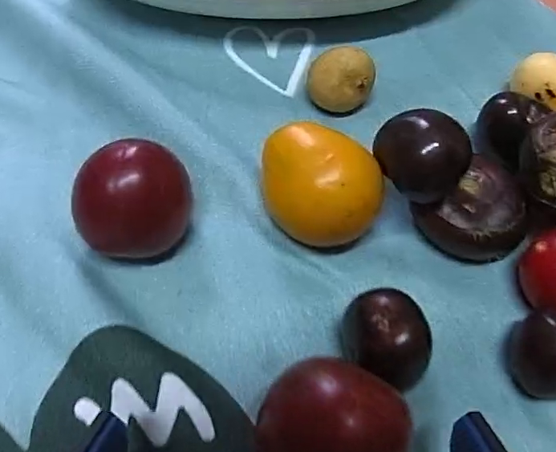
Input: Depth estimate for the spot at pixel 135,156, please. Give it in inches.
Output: About 5.7 inches from the camera.
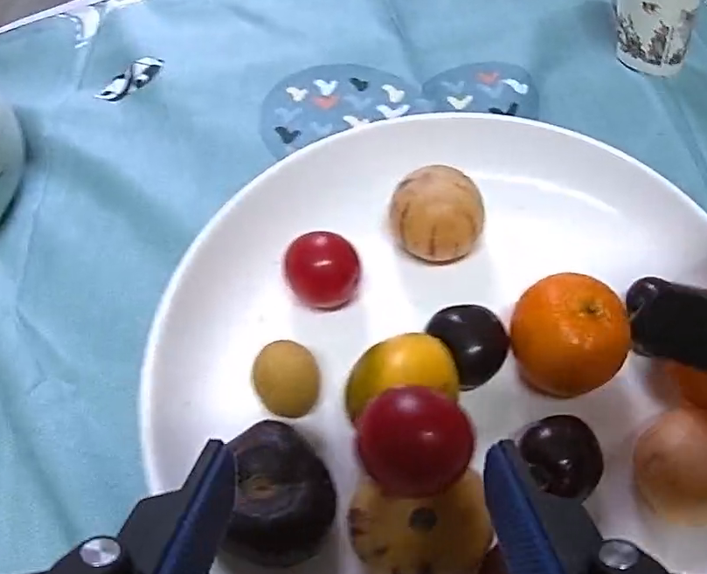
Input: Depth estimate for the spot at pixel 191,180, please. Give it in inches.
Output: About 10.5 inches from the camera.
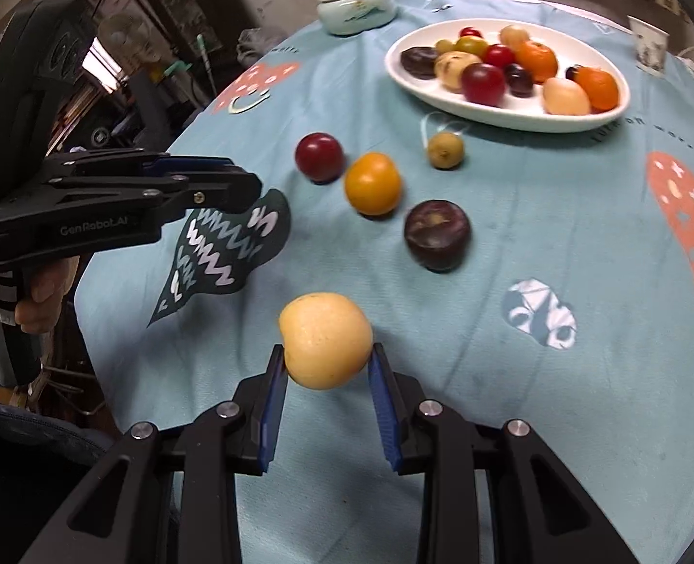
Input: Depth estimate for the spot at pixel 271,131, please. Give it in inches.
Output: About 11.1 inches from the camera.
